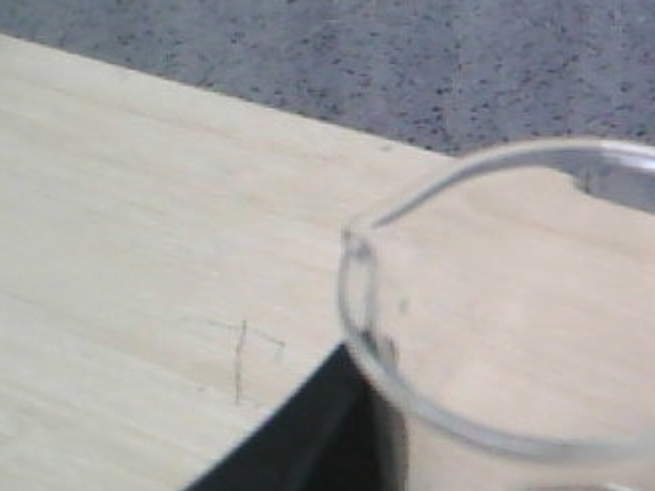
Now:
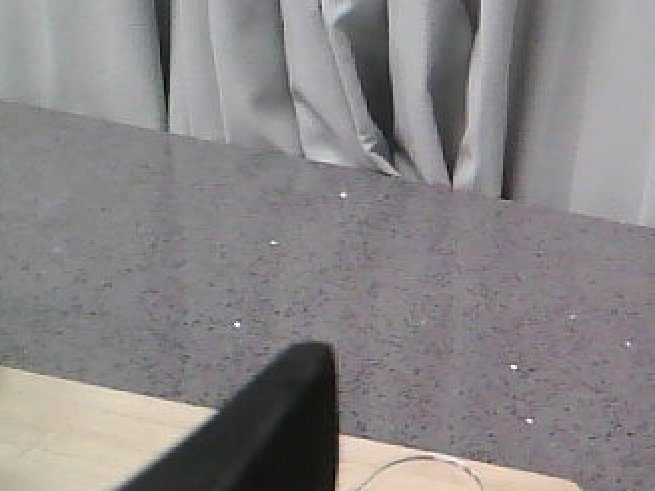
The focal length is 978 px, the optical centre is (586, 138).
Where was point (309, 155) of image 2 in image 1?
out of view
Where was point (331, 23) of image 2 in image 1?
out of view
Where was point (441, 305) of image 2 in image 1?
out of view
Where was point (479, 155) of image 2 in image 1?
out of view
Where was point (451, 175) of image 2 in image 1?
out of view
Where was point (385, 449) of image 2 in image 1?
[551, 197]
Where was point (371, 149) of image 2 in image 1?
out of view
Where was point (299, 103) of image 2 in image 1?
out of view
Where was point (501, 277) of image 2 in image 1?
out of view
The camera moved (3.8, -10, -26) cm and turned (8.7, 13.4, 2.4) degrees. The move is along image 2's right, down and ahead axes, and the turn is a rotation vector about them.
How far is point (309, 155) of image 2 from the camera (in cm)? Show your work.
In image 1: out of view, so can't triangulate
Estimated depth ≈ 79.9 cm
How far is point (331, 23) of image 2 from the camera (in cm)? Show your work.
In image 1: out of view, so can't triangulate
Estimated depth ≈ 71.6 cm
